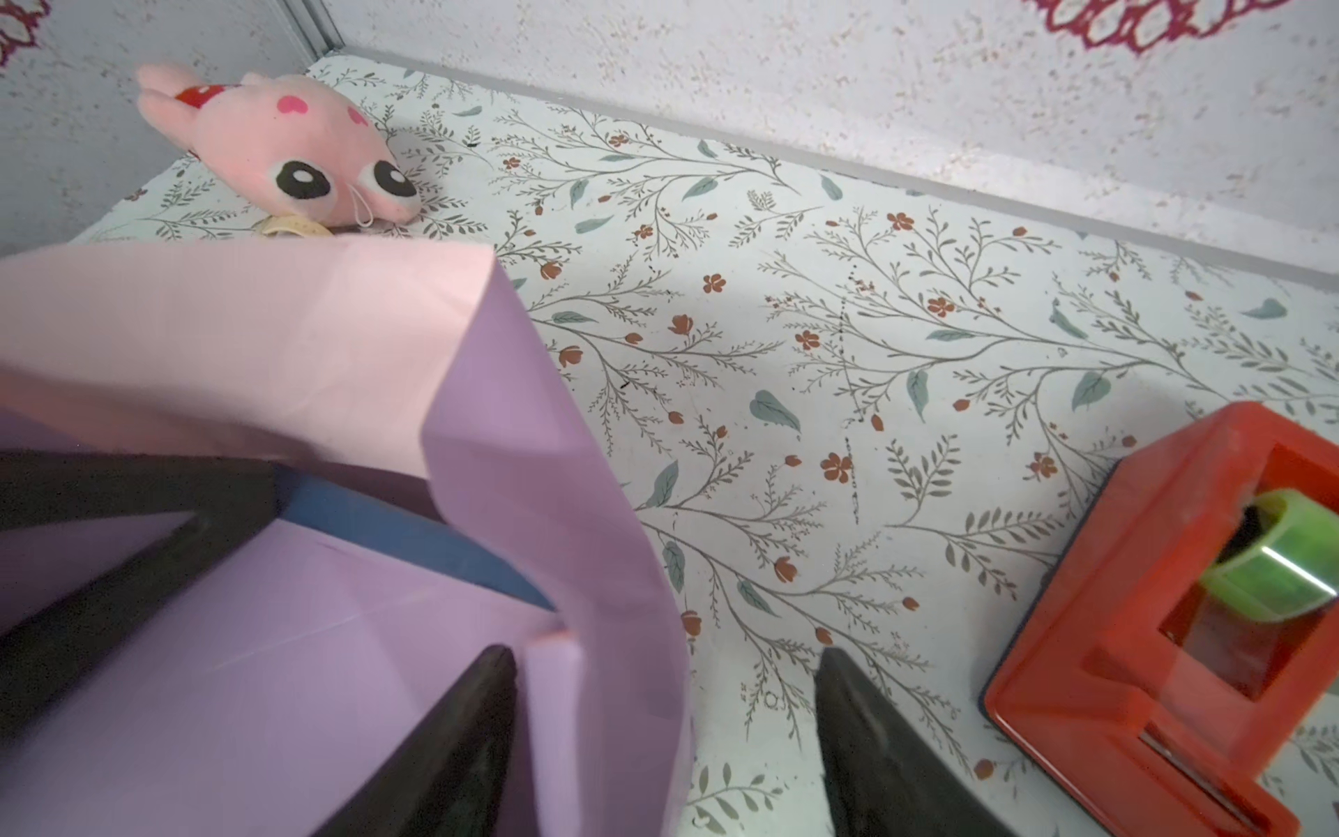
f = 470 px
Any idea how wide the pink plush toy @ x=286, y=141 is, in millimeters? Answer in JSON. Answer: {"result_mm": 86}
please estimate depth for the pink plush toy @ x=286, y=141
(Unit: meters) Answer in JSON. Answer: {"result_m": 0.299}
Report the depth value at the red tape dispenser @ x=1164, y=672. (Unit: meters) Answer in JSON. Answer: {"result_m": 0.160}
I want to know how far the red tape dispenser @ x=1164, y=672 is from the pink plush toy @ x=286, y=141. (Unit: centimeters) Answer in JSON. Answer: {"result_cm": 50.1}
